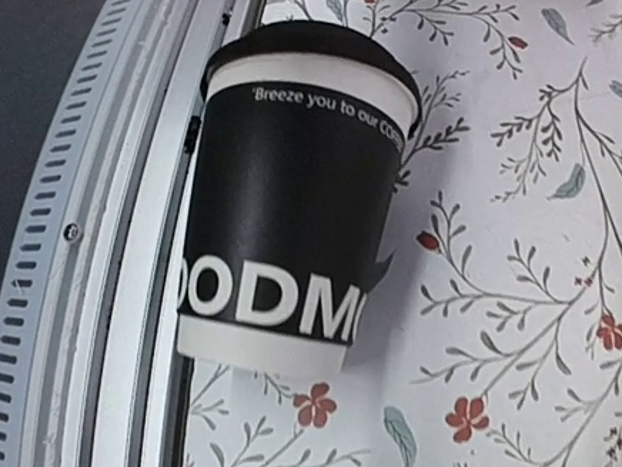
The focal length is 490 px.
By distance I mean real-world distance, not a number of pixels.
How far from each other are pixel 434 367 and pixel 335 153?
9.7 centimetres

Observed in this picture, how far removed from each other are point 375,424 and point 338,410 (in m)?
0.016

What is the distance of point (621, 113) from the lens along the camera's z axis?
8.45 inches

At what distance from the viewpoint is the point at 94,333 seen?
0.743ft

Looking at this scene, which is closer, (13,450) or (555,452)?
(555,452)

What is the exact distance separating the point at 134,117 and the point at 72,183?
0.177 ft

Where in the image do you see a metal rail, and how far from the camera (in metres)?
(86,289), 0.237 metres

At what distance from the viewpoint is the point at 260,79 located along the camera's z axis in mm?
158

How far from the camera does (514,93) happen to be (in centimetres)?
23.1

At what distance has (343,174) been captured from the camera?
6.13 inches

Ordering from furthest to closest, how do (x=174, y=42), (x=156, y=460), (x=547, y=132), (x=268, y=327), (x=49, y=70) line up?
(x=49, y=70) > (x=174, y=42) > (x=547, y=132) > (x=156, y=460) > (x=268, y=327)

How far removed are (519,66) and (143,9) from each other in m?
0.258

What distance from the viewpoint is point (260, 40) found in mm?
163

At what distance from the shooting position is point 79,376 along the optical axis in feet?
0.719

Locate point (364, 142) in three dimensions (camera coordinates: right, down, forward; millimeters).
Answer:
(18, -31, 160)

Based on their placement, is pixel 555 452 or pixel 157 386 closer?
pixel 555 452

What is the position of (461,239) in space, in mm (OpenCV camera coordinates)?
(66, 2, 207)

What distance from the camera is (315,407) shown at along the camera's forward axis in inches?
7.58
